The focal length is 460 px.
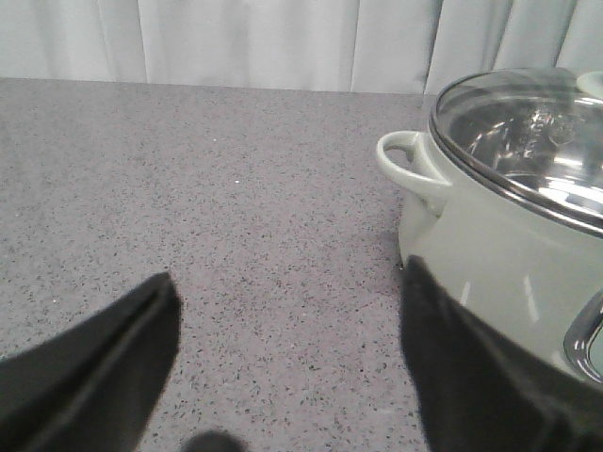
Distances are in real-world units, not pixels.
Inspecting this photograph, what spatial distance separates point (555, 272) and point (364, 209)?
9.52 inches

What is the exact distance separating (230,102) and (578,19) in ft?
1.713

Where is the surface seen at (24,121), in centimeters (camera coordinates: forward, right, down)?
(62.4, -37.1, -11.3)

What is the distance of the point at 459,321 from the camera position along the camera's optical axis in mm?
91

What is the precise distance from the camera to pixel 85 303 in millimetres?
356

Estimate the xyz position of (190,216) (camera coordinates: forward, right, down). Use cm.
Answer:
(45.4, -10.9, 1.1)

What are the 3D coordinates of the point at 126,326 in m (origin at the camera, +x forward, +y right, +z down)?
(0.088, -0.033, 0.023)

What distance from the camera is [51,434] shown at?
0.066 meters

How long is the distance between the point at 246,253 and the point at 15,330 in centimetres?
17.9

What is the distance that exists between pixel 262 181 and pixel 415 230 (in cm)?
22.7

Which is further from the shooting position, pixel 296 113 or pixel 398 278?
pixel 296 113

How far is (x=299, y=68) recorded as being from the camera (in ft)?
2.389

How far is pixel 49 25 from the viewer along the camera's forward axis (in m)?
0.703

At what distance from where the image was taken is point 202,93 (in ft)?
2.374

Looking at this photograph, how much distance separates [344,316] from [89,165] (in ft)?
1.160

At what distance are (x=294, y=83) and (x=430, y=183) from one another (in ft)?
1.651

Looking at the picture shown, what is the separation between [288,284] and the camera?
14.90 inches

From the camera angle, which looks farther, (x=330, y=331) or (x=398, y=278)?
(x=398, y=278)

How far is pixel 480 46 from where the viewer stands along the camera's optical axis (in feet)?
2.274

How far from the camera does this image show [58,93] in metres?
0.705

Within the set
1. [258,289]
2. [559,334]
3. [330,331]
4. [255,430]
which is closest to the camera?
[559,334]

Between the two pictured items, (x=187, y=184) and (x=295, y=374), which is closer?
(x=295, y=374)

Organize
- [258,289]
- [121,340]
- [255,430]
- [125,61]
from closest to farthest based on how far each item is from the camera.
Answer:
1. [121,340]
2. [255,430]
3. [258,289]
4. [125,61]
